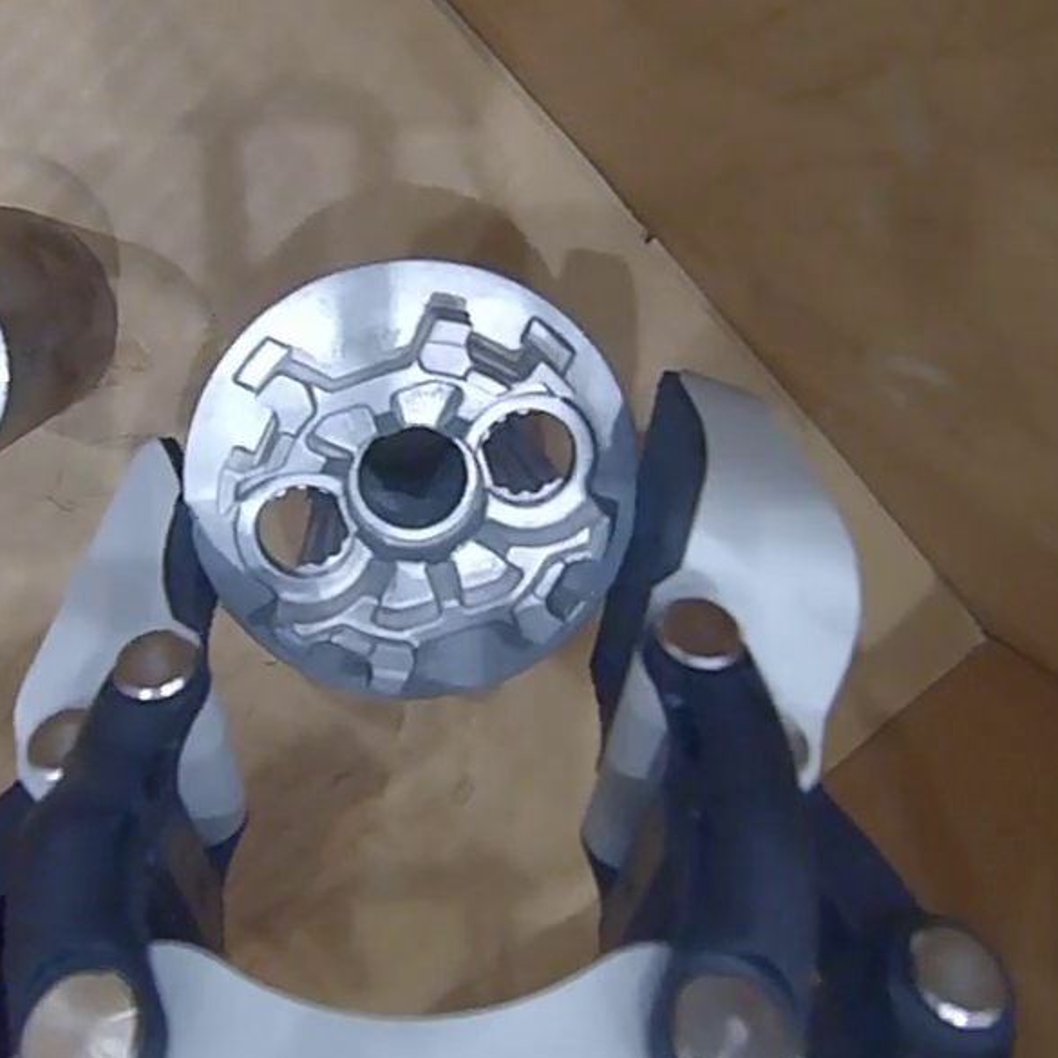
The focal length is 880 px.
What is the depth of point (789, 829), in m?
0.071
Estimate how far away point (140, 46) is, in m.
0.150
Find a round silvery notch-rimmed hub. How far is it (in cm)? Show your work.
Position in the image: (415, 445)
Edge pixels: (185, 478), (633, 478)
Size in the image = 633 − 185 = 448 px
True size ≈ 5.4 cm
Depth = focal length × true size ÷ size in the image = 880 × 5.4 ÷ 448 = 10.6 cm
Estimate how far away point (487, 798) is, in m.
0.188
